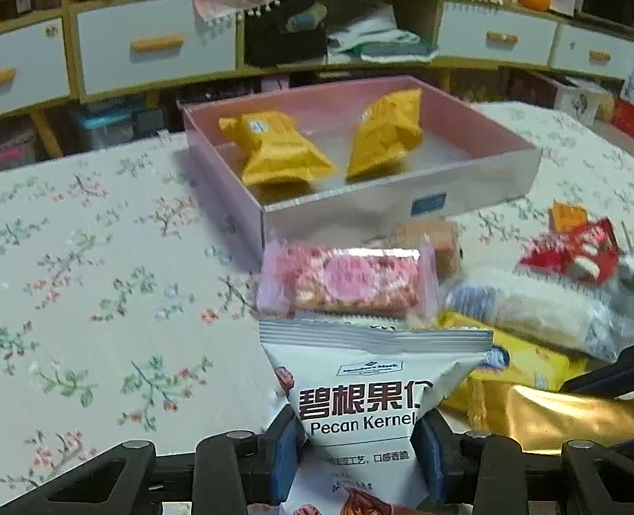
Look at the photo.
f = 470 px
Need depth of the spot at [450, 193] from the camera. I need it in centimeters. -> 34 cm.
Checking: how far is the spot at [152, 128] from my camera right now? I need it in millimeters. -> 977 mm.
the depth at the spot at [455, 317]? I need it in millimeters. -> 251 mm.
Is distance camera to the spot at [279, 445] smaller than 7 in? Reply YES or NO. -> YES.
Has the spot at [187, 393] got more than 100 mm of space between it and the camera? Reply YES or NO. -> YES.
